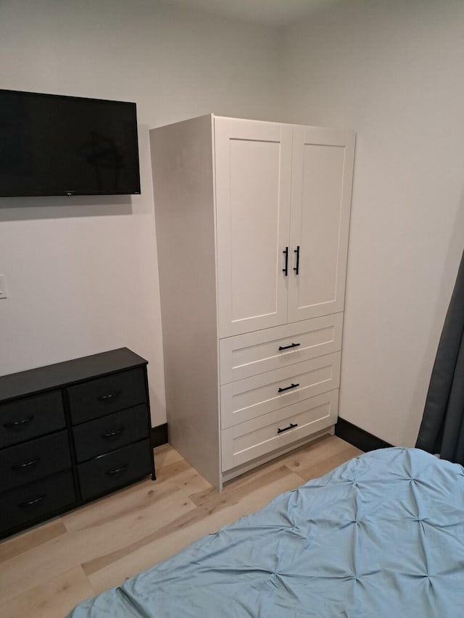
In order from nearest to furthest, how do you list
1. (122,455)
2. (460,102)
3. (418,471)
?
(418,471), (460,102), (122,455)

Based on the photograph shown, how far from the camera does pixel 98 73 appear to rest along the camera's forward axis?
226 cm

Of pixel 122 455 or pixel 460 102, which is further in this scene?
pixel 122 455

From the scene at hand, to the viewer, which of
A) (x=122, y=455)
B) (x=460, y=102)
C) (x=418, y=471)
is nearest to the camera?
(x=418, y=471)

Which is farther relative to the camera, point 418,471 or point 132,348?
point 132,348

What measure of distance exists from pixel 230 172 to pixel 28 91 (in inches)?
40.1

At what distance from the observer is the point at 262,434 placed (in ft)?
8.41

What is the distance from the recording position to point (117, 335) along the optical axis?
8.57 feet

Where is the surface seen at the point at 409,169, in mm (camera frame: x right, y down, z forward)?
(920, -726, 2281)

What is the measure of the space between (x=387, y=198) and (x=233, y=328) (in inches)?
43.7

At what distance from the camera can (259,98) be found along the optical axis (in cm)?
288

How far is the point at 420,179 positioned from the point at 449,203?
210 millimetres

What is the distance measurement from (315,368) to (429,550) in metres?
1.51

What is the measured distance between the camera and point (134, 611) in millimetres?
1119

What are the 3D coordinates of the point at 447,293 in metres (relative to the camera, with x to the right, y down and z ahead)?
(1.08, -0.08, 2.21)

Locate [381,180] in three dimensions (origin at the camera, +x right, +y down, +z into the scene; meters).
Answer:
(0.83, -0.71, 2.43)

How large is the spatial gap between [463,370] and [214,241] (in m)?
1.30

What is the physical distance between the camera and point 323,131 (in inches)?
93.0

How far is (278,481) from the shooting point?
8.30 feet

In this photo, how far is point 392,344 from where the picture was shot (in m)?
2.53

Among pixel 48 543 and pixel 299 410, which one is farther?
pixel 299 410

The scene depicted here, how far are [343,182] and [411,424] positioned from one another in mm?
1437

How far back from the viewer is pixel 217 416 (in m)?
2.35
